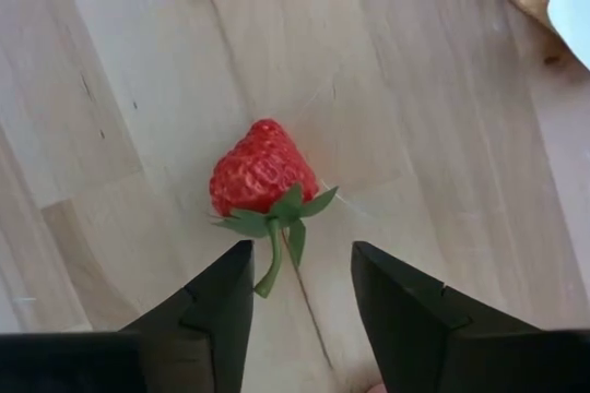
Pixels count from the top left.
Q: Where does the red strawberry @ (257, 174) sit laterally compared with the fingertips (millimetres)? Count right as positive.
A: -16
